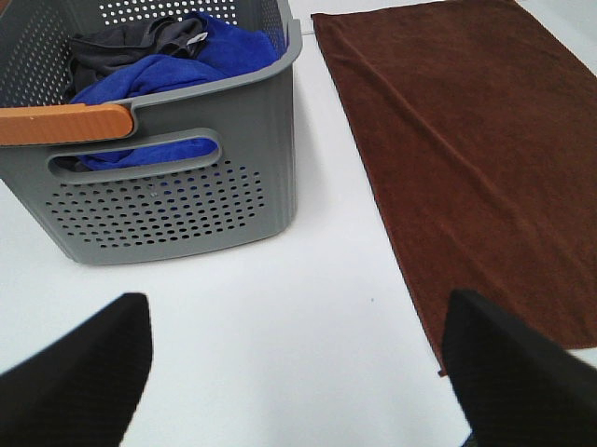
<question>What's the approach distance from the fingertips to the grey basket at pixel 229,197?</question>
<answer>0.26 meters</answer>
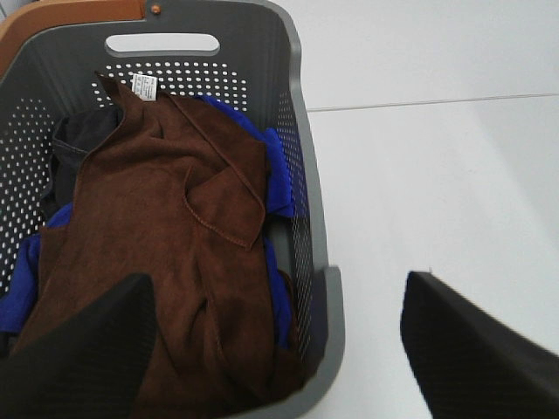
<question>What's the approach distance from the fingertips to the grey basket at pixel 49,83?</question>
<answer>0.37 meters</answer>
